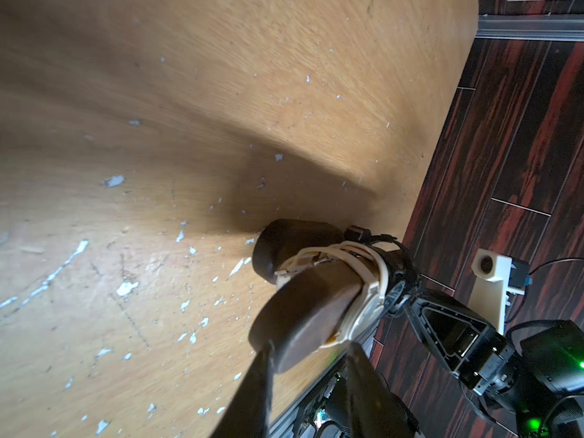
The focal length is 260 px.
how far do the fingers have to go forward to get to the stand at (303, 318)
(A) 0.04 m (B) 0.02 m
Answer: B
Is the stand at (303, 318) on the gripper's line, within 0.02 m?
(A) No (B) Yes
Answer: B
